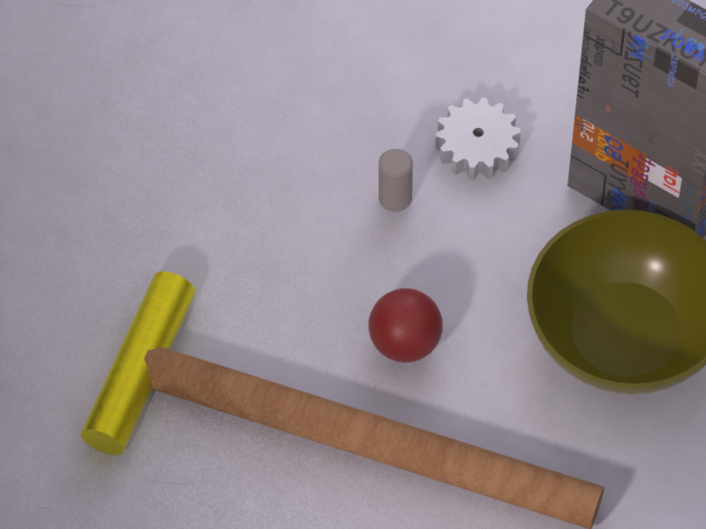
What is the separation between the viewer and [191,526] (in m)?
1.623

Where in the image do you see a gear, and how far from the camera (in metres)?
[477,138], 1.739 metres

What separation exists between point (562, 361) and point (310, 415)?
14.5 centimetres

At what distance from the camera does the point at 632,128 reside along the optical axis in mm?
1645

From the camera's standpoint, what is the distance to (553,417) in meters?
1.657

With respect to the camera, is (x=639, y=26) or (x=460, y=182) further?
(x=460, y=182)

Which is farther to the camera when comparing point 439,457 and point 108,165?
point 108,165

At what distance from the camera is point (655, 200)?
1688mm

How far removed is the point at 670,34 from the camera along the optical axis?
1.573 m

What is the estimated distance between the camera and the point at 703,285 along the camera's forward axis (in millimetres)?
1677

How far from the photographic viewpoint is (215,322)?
1691 mm

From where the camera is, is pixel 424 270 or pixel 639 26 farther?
pixel 424 270

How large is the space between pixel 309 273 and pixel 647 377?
20.8 cm

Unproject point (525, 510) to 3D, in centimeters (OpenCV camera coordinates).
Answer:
(9.7, 13.8, 162.6)

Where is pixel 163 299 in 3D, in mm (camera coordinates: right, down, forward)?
(-109, 20, 1669)

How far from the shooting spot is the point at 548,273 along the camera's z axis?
1677 millimetres

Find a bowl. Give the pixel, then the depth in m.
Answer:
(622, 301), 1.692 m

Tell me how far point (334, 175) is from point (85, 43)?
0.602 feet

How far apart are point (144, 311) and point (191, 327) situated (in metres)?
0.036
